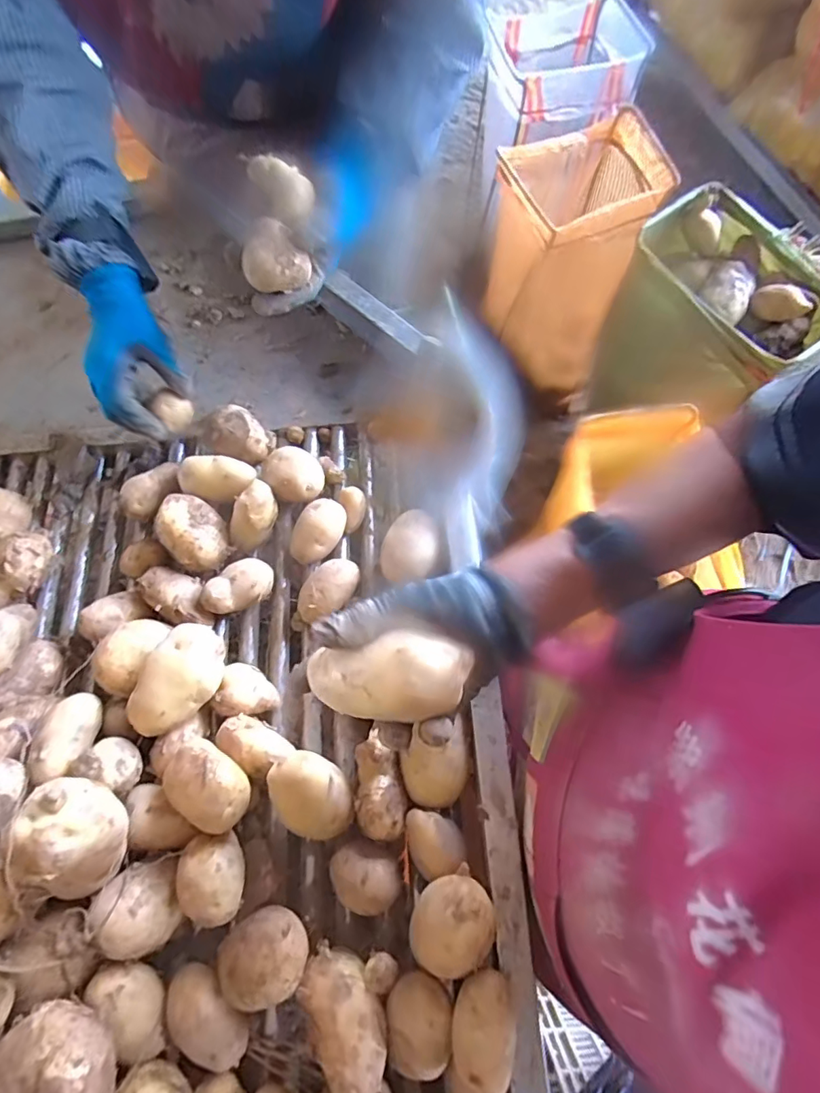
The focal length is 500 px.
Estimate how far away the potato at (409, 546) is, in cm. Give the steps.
Edges: (409, 510), (409, 581)
Real size ~ 7.0 cm
Apparent size = 581 - 510 = 71 px
Distance = focal length * real size / apparent size = 500 * 7.0 / 71 = 49.3 cm
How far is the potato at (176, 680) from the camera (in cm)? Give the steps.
Edges: (218, 635), (133, 728)
Real size ~ 10.8 cm
Apparent size = sqrt((218 - 133)**2 + (728 - 635)**2) = 126 px
Distance = focal length * real size / apparent size = 500 * 10.8 / 126 = 42.9 cm
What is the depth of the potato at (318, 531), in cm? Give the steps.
Edges: (337, 502), (298, 562)
Real size ~ 7.2 cm
Apparent size = sqrt((337 - 298)**2 + (562 - 502)**2) = 72 px
Distance = focal length * real size / apparent size = 500 * 7.2 / 72 = 50.0 cm
